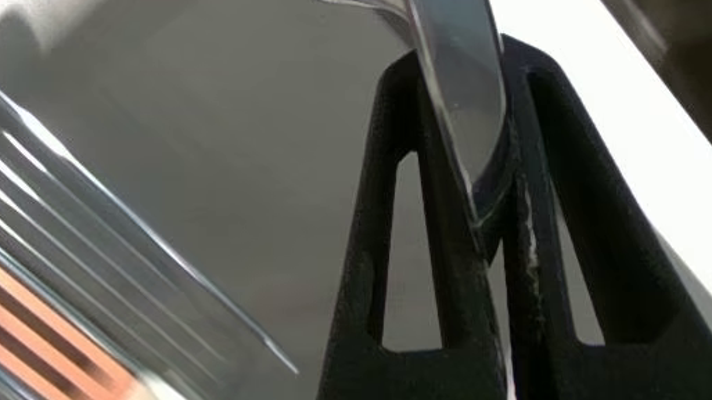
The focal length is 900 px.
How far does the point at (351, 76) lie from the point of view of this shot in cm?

55.1

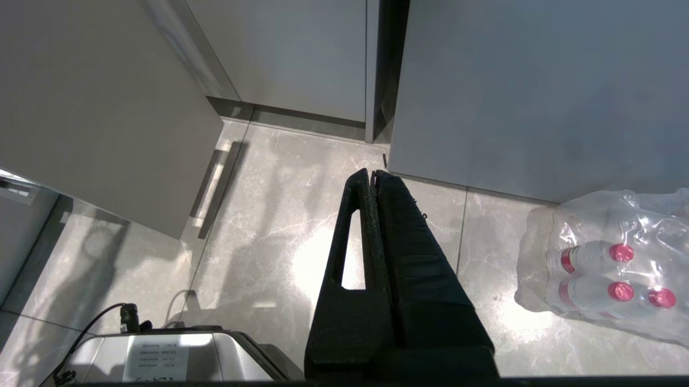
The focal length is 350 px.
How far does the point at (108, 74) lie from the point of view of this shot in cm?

52.0

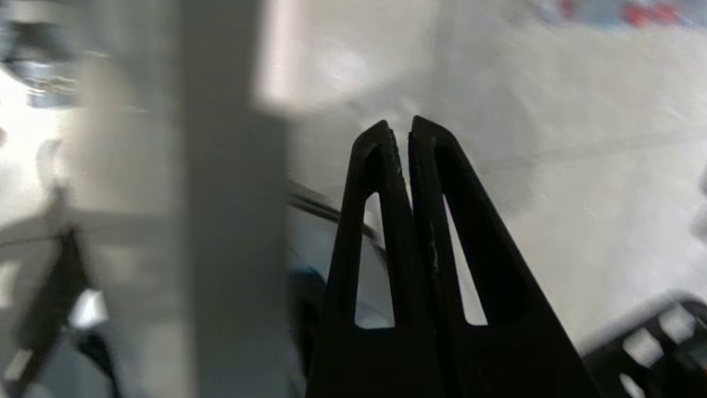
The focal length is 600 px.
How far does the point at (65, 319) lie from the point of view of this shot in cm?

66.1

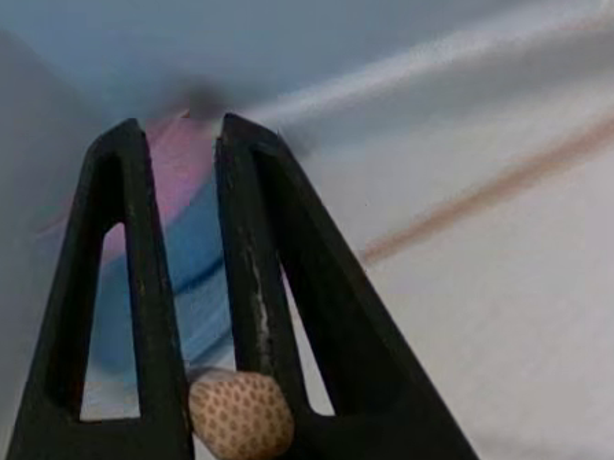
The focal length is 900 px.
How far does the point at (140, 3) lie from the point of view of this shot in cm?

56.3

